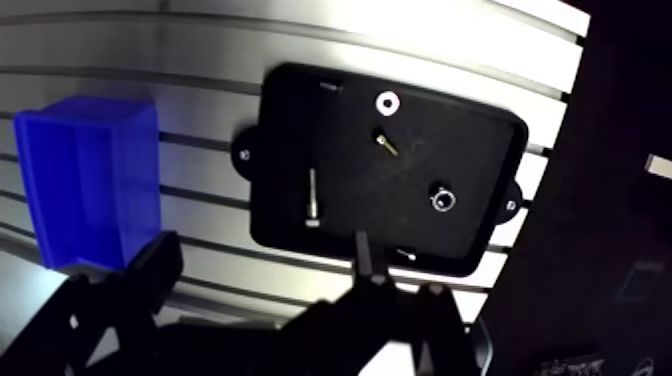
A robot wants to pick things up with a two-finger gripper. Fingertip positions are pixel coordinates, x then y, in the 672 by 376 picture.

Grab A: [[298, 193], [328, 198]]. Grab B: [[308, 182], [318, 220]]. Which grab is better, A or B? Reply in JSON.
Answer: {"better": "A", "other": "finger_hits_object"}

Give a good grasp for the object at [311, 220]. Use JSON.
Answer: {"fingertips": [[294, 191], [332, 192]]}

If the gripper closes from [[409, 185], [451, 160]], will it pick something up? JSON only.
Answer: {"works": false, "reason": "misses"}

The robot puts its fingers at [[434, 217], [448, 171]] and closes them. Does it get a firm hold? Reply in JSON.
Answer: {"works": true}

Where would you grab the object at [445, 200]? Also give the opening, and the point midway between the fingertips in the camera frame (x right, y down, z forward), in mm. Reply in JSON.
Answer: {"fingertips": [[419, 205], [462, 184]], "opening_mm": 39, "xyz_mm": [88, -3, 301]}

